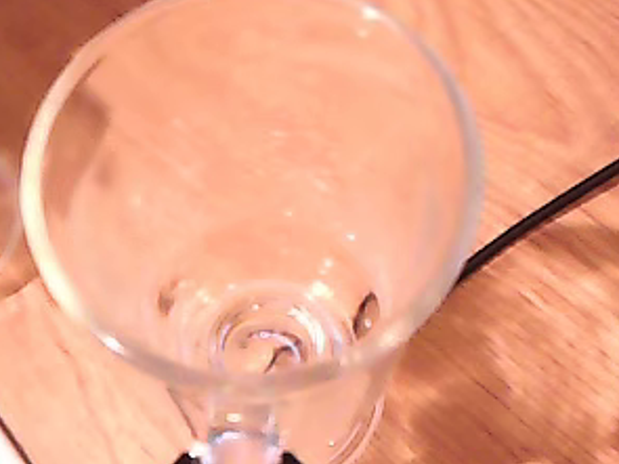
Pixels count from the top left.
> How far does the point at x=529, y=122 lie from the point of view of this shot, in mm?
about 321 millimetres
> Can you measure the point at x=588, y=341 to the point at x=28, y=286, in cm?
about 18.6 centimetres
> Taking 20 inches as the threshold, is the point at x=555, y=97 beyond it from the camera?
nope
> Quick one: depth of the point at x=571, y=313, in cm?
about 30.3 centimetres
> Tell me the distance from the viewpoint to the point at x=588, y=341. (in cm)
about 30.0 centimetres
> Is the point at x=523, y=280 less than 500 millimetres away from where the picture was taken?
yep
